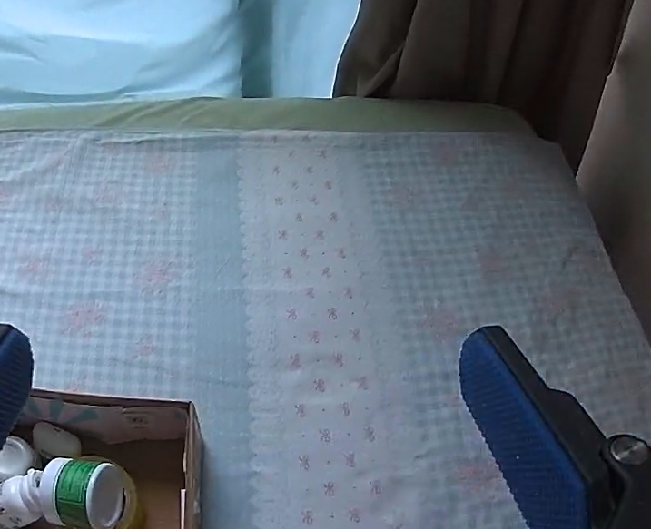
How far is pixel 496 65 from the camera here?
935 millimetres

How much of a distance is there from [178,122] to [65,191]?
0.720 feet

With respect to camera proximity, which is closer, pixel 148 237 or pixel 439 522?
pixel 439 522

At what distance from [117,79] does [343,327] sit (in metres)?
0.80

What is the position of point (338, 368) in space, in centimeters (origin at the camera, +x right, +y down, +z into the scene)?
(1.6, 12.0, 63.6)

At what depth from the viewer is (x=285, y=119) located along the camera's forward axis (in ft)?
2.87

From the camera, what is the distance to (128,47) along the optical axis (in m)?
1.05

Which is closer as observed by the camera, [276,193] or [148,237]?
[148,237]

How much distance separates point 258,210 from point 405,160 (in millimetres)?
242

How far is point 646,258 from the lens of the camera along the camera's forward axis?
0.86 metres

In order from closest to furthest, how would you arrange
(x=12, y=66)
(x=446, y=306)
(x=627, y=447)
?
(x=627, y=447) < (x=446, y=306) < (x=12, y=66)

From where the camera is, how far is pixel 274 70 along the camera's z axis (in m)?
1.13

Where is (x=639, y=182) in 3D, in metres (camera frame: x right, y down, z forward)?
(0.556, -0.119, 0.860)

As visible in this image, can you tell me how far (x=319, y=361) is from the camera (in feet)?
2.10

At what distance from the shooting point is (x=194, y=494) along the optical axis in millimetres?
448

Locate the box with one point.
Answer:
(182,522)

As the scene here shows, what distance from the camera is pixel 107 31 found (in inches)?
39.25

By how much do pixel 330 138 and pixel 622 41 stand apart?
0.57 metres
